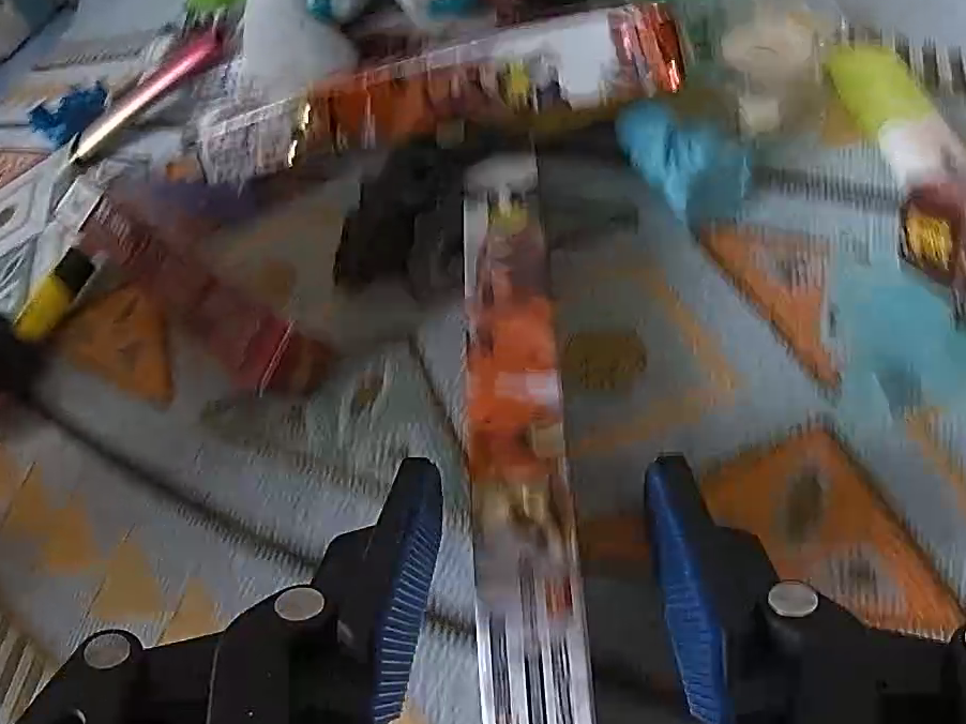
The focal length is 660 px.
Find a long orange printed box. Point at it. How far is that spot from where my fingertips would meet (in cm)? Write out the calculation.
Where the fingertips would meet: at (542, 487), depth ≈ 12.9 cm
Long orange printed box: at (524, 458), depth ≈ 11.7 cm
Ahead = object depth - fingertip depth = 11.7 - 12.9 = -1.2 cm
Right of the fingertips ≈ -0.3 cm
Down from the fingertips ≈ -0.9 cm
Distance = sqrt(ahead^2 + right^2 + down^2) = sqrt((-1.2)^2 + (-0.3)^2 + (-0.9)^2) = 1.5 cm
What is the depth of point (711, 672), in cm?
6.9
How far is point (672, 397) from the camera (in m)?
0.140
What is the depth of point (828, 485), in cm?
12.1
